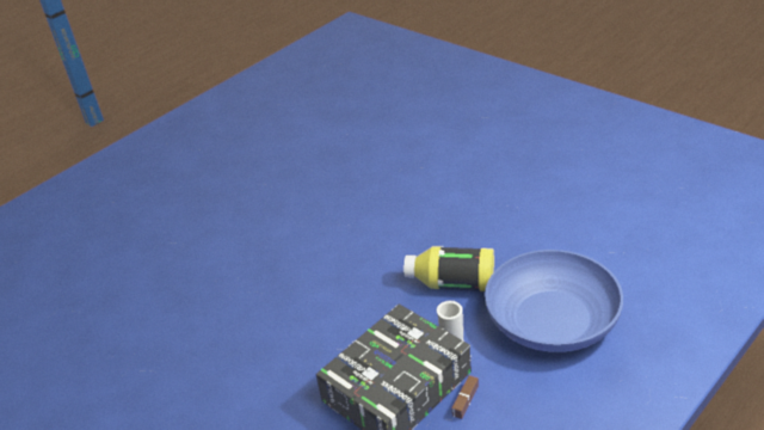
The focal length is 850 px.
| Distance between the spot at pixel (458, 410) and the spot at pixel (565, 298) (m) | 0.238 |
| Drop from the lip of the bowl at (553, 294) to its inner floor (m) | 0.040 |
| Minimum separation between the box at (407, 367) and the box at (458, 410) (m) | 0.009 |
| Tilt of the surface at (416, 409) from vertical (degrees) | 0 |
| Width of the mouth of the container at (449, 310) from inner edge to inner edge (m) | 0.026 |
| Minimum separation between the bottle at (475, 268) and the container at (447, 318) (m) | 0.061 |
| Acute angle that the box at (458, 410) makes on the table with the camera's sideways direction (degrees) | 64 |
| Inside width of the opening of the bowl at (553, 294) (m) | 0.165 |
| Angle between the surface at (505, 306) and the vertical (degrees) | 58 |
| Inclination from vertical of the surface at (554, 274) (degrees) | 52 |
